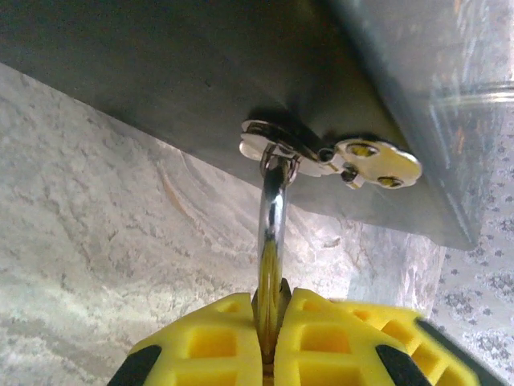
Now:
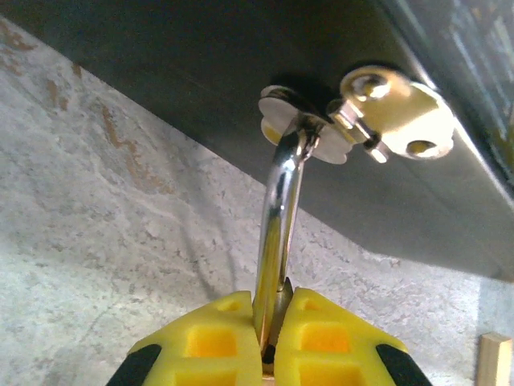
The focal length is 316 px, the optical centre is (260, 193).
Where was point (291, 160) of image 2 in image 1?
moved
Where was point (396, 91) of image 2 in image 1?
moved
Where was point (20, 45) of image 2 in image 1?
out of view
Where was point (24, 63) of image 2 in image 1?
out of view
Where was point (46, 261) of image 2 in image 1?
out of view
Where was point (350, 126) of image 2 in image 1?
moved
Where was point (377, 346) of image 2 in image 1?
on the gripper
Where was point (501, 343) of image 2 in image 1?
hidden
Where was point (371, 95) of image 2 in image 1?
moved
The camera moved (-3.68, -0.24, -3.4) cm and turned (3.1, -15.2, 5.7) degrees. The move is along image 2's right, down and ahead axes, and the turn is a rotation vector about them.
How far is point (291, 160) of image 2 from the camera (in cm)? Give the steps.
Same point in image 1: it moved, so can't triangulate
Estimated depth ≈ 6.0 cm
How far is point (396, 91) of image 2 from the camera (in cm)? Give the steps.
Same point in image 1: it moved, so can't triangulate
Estimated depth ≈ 4.7 cm
